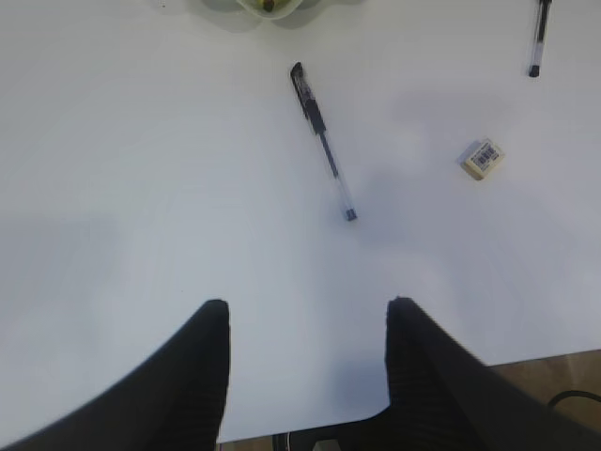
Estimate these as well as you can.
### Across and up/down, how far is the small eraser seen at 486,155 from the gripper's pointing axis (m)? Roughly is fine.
0.16 m to the right; 0.03 m down.

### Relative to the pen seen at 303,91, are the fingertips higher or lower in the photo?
Lower.

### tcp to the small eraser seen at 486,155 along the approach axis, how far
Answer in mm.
301 mm.

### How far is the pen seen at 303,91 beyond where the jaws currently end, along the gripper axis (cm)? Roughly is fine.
32 cm.

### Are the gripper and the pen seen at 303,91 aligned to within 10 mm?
No.

